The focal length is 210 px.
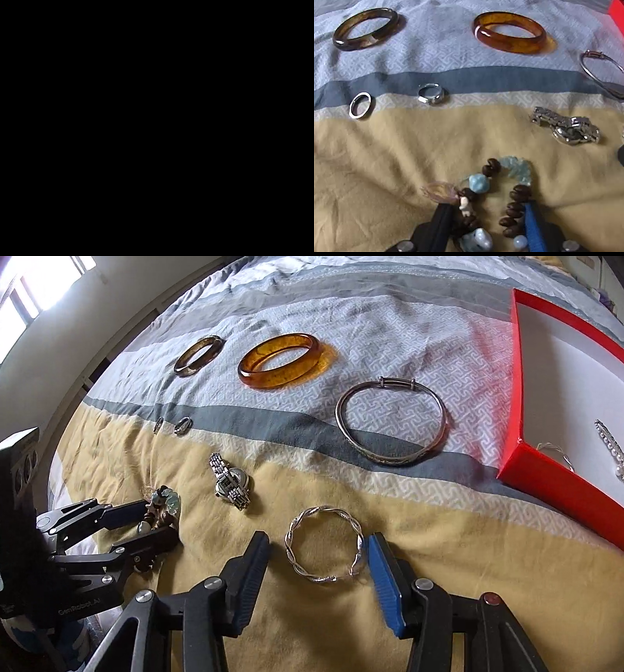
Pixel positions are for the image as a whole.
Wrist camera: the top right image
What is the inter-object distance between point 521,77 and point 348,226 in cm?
15.6

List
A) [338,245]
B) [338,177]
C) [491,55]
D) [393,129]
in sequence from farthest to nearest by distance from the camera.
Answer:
1. [491,55]
2. [393,129]
3. [338,177]
4. [338,245]

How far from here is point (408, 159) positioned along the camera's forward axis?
123 millimetres

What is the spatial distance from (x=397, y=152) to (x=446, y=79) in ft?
0.217

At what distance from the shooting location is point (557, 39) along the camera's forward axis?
20.6 centimetres

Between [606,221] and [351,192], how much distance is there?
0.151m

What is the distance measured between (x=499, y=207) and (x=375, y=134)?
0.296ft

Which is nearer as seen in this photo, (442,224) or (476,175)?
(442,224)

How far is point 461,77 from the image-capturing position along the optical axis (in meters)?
0.160

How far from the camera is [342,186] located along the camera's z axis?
0.108 metres

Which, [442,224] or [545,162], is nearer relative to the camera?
[442,224]

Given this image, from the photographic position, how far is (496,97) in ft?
0.491

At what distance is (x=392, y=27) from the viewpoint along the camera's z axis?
0.642 ft

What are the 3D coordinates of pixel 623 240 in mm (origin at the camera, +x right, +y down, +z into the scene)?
(93, 67, 90)

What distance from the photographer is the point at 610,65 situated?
19.6cm

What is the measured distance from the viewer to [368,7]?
0.764 feet

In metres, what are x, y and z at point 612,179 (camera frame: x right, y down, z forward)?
(0.093, 0.033, 0.114)
